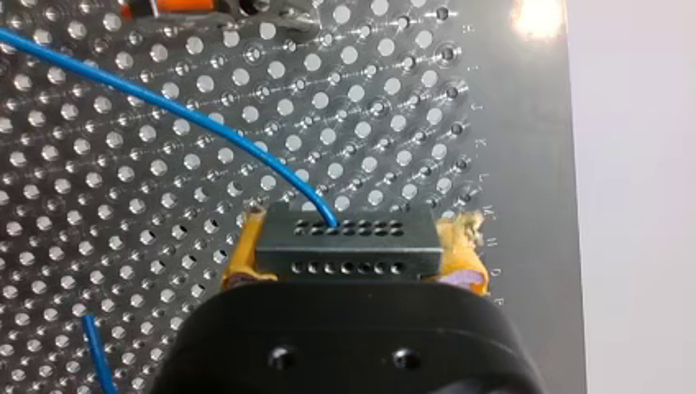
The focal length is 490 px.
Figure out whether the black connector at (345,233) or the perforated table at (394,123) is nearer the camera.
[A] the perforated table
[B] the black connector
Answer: [B]
